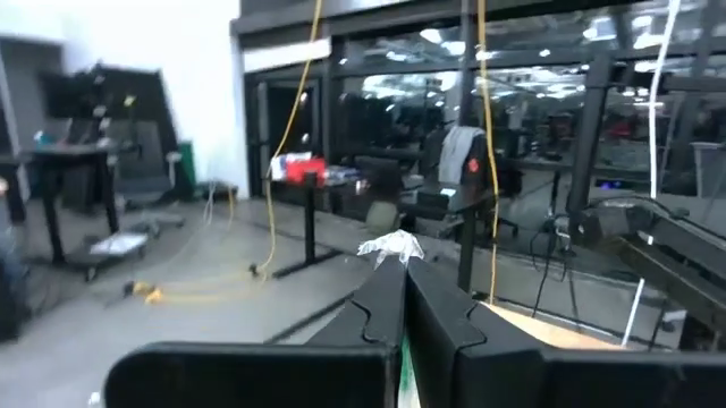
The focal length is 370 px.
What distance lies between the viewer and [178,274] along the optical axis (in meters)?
2.86

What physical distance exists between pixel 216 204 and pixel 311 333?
3372 millimetres

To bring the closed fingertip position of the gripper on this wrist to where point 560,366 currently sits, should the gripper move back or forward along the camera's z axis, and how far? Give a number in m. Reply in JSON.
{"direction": "back", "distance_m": 0.075}

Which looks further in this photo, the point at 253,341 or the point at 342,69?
the point at 342,69

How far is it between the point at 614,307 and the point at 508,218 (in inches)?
47.88

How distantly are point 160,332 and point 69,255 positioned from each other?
1.40 metres

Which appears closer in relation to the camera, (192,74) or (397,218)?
(397,218)

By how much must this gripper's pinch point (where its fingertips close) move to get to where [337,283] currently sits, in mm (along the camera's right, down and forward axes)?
(-230, 562, 2689)

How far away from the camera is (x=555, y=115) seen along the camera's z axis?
10.383 ft

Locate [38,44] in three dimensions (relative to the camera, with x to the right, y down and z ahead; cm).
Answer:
(-348.8, -173.1, 386.6)

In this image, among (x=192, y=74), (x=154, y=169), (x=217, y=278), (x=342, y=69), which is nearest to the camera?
(x=217, y=278)

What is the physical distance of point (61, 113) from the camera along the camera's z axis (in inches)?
101.99

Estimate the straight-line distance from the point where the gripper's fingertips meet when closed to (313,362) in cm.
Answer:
7.6

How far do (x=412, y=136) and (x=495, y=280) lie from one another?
1705 mm

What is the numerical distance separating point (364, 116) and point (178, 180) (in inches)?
105.08

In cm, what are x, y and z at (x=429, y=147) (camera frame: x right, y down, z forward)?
(58.2, -55.2, 339.9)

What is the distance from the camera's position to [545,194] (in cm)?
333.3

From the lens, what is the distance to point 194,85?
4790mm

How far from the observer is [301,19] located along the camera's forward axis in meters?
4.07

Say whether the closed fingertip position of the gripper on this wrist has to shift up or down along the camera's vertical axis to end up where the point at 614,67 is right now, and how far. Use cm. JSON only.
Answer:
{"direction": "up", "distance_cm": 34.7}

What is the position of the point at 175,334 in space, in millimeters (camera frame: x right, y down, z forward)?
(-1097, 731, 2092)

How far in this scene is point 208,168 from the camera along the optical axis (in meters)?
5.07

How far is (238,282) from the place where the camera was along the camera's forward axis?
2757 millimetres

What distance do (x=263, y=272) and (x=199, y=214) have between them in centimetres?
198.3

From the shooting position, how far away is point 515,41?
3206 millimetres

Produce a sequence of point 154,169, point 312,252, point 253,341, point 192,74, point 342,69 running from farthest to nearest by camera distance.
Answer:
point 192,74 > point 342,69 > point 154,169 > point 312,252 > point 253,341
